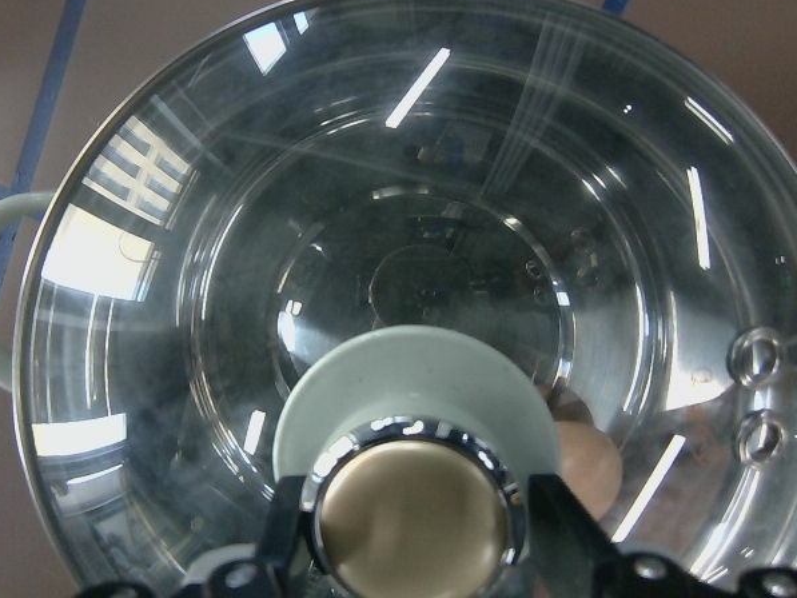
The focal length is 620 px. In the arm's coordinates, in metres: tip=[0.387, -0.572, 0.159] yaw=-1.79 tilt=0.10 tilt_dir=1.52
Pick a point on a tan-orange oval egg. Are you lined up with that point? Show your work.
Tan-orange oval egg: pixel (590, 467)
Going straight down, the gripper lands at: (419, 505)
Gap right in the picture ≈ 0.066 m
Gap up in the picture ≈ -0.027 m, after correcting for the viewing angle (in raw pixels, the point is above the landing spot)
Picture right, in the arm's axes = (cos(yaw), sin(yaw)) = (cos(-1.79), sin(-1.79)) = (-0.217, -0.976)
Picture up, in the arm's axes = (-sin(yaw), cos(yaw)) = (0.976, -0.217)
Move = gap right × picture right + gap up × picture up = 0.066 × (-0.217, -0.976) + (-0.027) × (0.976, -0.217) = (-0.041, -0.059) m
Target = tip + move = (0.387, -0.572) + (-0.041, -0.059) = (0.346, -0.631) m
Distance to move = √((-0.041)² + (-0.059)²) = 0.072 m
Lined up (within 0.02 m)? 0.072 ≥ 0.02, so no
